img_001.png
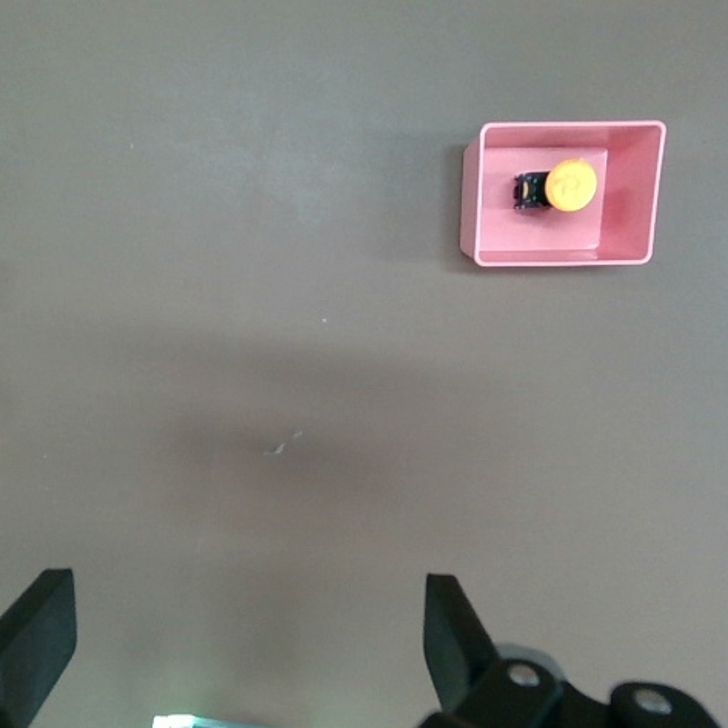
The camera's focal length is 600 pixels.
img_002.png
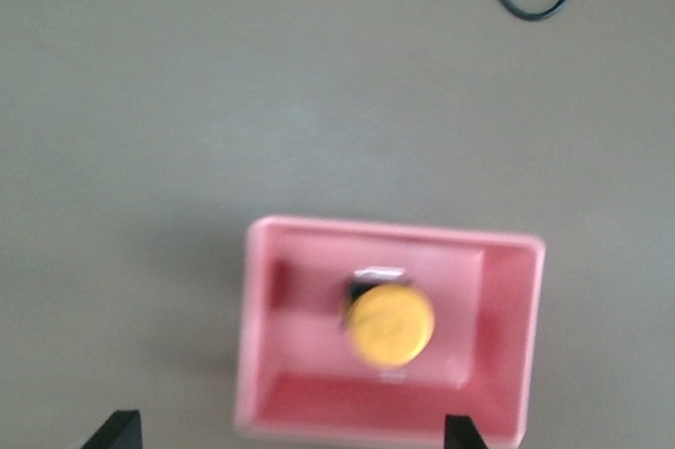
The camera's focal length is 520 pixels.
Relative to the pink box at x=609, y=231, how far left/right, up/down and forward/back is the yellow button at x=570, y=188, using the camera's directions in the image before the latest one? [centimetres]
Left 7.0 centimeters, up 1.5 centimeters, back 7.4 centimeters
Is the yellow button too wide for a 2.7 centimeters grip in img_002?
Yes
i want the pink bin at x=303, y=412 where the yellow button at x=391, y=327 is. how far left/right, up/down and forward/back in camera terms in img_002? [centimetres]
Right 4.3 centimeters, up 5.2 centimeters, back 3.7 centimeters
